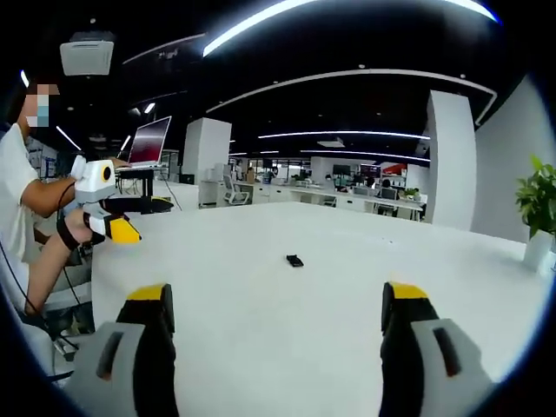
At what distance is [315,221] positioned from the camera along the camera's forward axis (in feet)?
2.208

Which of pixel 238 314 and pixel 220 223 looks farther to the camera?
pixel 220 223

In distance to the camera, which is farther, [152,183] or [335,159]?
[335,159]

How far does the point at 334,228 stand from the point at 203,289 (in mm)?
482

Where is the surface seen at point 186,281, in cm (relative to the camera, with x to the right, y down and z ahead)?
(-13.0, 10.7, 22.1)

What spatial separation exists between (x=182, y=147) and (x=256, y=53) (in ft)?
13.549

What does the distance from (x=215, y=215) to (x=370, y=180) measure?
172.65 inches

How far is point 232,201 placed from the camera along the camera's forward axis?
3.366 m

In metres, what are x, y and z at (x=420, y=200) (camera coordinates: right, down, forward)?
(3.713, -0.149, 3.675)

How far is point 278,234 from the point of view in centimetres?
48.3

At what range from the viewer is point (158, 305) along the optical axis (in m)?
0.069

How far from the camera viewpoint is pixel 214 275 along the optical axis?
24.9 centimetres

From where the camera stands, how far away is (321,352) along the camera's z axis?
124mm

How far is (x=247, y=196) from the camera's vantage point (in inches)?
136.73

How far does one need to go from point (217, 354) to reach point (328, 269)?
0.762ft

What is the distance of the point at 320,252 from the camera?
37.6cm

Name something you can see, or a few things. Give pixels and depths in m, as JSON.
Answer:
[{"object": "stand", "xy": [148, 186], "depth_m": 0.817}]

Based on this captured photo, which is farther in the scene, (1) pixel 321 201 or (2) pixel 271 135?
(2) pixel 271 135
